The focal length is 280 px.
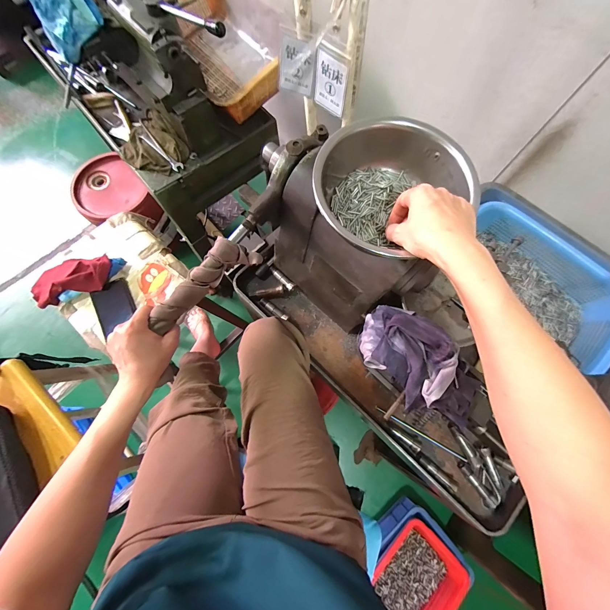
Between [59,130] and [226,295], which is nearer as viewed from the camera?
[226,295]

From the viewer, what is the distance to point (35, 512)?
270 millimetres

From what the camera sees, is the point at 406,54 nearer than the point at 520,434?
No

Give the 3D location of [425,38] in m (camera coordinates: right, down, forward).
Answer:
(0.263, -0.582, 0.620)

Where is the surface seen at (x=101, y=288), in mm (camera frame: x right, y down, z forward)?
(-458, -37, 638)

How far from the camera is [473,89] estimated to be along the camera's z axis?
61.5 centimetres

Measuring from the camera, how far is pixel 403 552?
960 mm

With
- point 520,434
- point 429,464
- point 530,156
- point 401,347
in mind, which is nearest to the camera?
point 520,434

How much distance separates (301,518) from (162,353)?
0.930 ft

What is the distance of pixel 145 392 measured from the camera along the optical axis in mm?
359

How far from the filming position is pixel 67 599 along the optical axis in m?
0.25

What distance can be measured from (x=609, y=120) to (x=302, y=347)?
0.66 meters

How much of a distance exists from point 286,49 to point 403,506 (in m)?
1.41

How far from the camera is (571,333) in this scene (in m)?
0.58

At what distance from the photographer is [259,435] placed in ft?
1.40

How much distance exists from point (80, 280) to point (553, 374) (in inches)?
30.72

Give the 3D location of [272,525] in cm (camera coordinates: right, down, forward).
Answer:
(-4.3, 29.2, 37.6)

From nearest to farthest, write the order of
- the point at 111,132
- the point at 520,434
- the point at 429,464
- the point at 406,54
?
the point at 520,434, the point at 429,464, the point at 406,54, the point at 111,132

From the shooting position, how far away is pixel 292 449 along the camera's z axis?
1.324ft

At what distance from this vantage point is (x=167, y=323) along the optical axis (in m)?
0.40

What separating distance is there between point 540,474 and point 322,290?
1.356ft

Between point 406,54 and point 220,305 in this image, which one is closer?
point 406,54

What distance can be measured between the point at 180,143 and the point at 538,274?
0.86 metres
